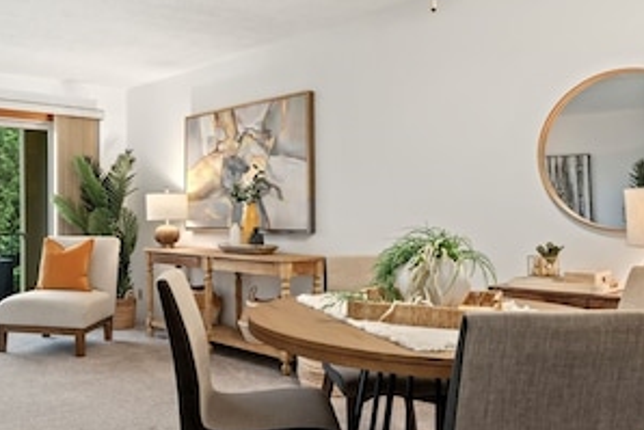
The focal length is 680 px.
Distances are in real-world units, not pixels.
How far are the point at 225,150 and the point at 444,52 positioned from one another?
77.9 inches

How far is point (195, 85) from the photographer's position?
565 cm

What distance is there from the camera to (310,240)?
477cm

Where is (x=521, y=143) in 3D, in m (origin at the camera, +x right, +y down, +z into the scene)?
(1.00, -0.37, 3.69)

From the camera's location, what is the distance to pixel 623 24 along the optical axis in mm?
3358

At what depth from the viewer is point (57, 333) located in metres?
4.62

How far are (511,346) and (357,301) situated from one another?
756 millimetres

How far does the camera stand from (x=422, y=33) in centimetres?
412

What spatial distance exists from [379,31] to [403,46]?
0.75ft

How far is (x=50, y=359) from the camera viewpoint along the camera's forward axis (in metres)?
4.48

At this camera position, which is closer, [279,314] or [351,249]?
[279,314]

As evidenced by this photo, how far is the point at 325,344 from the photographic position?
5.70ft

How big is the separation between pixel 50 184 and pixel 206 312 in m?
2.19

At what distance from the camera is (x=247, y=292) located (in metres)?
5.07

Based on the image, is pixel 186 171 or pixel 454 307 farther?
pixel 186 171

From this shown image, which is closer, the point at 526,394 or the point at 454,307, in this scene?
the point at 526,394

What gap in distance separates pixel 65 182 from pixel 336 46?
2820 mm

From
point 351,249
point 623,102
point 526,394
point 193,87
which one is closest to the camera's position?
point 526,394

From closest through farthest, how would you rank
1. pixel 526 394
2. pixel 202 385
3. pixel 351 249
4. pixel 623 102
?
1. pixel 526 394
2. pixel 202 385
3. pixel 623 102
4. pixel 351 249

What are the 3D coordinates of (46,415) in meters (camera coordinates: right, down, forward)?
(-1.40, 1.02, 3.29)

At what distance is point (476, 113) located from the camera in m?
3.86

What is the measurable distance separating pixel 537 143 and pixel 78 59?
3.48 meters

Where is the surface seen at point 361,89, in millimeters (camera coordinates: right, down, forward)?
(233, -801, 4443)
